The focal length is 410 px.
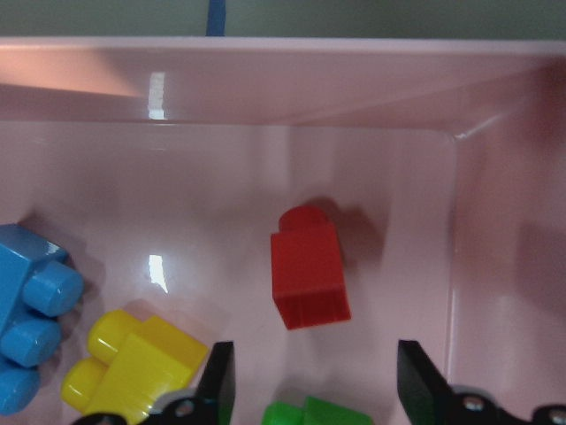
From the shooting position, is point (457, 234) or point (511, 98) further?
point (457, 234)

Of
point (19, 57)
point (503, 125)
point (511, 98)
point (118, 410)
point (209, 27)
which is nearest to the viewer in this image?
point (19, 57)

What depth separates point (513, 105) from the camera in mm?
177

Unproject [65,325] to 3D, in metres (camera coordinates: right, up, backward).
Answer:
(-0.132, -0.068, -0.247)

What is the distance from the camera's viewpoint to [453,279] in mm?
229

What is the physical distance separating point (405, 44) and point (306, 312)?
113 millimetres

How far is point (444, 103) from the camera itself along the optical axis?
0.583ft

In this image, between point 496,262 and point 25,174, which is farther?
point 25,174

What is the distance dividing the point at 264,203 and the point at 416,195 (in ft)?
0.277

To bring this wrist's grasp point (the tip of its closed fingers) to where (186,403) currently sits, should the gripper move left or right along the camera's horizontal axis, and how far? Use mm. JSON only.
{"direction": "left", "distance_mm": 38}

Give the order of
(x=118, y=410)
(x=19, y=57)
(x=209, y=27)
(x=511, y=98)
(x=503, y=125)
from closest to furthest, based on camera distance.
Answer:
(x=19, y=57), (x=511, y=98), (x=503, y=125), (x=118, y=410), (x=209, y=27)

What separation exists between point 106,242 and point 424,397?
19.4 centimetres

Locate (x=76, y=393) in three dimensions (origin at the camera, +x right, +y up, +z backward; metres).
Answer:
(-0.111, -0.096, -0.218)

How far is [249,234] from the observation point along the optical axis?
0.236m

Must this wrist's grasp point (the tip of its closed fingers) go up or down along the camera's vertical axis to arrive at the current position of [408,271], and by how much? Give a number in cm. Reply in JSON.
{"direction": "up", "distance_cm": 2.5}

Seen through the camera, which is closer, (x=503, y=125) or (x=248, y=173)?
(x=503, y=125)

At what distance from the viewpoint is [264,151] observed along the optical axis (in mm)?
234

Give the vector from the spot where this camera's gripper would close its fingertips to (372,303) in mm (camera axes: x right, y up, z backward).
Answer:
(38, 6, -73)

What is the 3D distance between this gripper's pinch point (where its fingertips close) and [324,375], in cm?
8.6

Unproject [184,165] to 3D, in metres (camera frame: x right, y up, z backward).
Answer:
(-0.058, 0.027, -0.237)

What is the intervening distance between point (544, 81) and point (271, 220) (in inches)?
5.65

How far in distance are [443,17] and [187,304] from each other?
0.215 meters

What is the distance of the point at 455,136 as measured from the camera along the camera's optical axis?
8.85 inches

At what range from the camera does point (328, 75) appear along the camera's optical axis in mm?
148

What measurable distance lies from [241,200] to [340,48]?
126 millimetres

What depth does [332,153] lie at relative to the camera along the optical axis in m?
0.231

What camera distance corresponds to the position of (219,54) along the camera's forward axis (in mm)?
131
